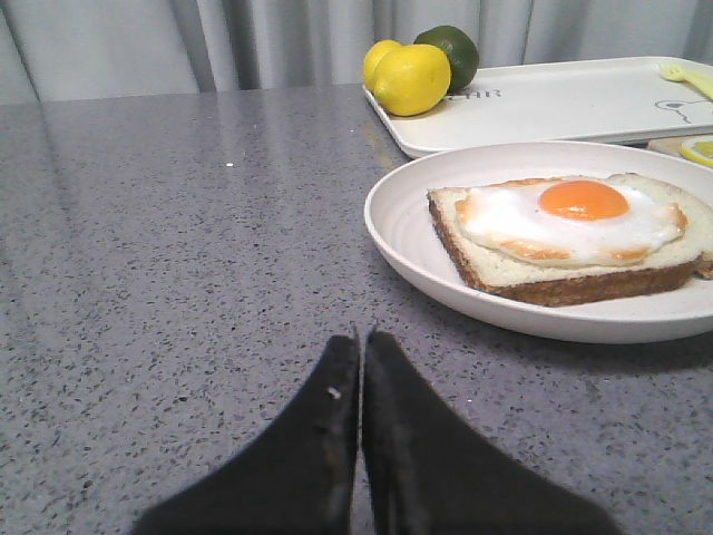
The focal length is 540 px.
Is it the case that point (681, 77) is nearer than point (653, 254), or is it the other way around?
point (653, 254)

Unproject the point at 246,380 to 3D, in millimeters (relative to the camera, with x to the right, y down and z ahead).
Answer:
(-43, 53, 213)

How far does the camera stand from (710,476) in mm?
163

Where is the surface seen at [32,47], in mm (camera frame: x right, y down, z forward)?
(-362, -218, 614)

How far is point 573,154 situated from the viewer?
0.35m

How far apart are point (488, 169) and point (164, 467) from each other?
26.2 cm

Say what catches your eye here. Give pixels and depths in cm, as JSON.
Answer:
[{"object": "plate", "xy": [401, 239], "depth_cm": 29.3}]

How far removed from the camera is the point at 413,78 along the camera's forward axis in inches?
19.26

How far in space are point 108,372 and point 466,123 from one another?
0.38m

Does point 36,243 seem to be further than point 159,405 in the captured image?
Yes

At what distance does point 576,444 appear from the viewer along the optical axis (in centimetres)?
17.7

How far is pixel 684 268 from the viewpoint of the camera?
0.24m

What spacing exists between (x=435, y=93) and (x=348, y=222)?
0.23m

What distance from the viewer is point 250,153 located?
0.46 meters

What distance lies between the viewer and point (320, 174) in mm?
408

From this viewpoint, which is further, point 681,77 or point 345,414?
point 681,77

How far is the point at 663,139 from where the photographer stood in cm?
39.0

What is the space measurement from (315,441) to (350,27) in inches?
24.82
